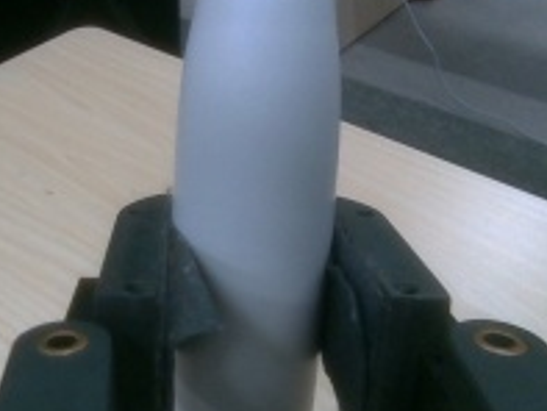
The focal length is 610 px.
<question>What's the z-distance of the point at <448, 176> from the camera? In cm, please. Just the number.</question>
<answer>45.2</answer>
<question>From the camera, how far is the point at <370, 118>? In cm, please. Just the number.</question>
<answer>173.5</answer>
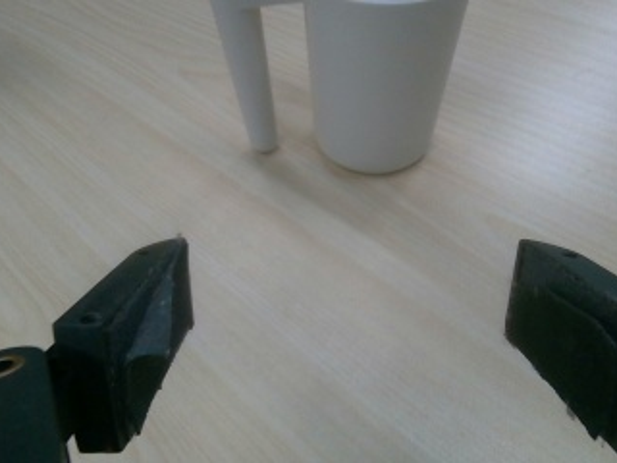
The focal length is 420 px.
<question>What's the z-distance of the point at <550, 278> from the camera? In cm, please. Just the number.</question>
<answer>8.3</answer>
<question>From the camera, how far is the point at <307, 193>? In cm, please. Just the number.</question>
<answer>23.4</answer>
